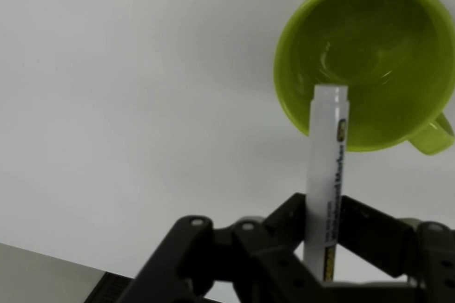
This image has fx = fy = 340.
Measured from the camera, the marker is 6 in away.
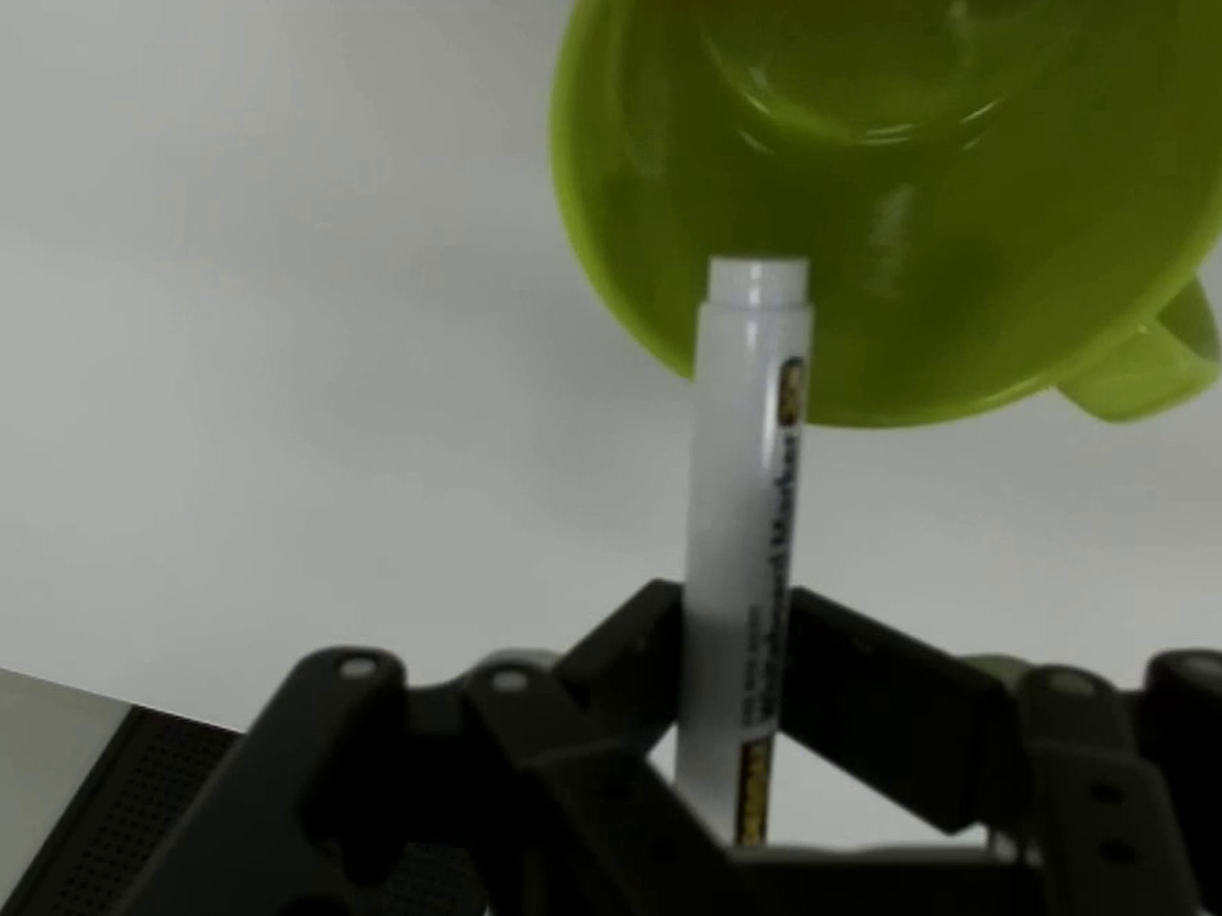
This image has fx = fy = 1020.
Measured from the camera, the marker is 5 in away.
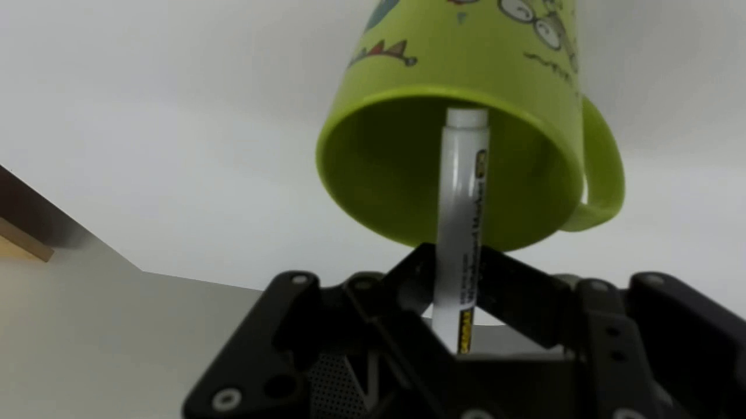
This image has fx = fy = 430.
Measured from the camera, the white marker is 5 in away.
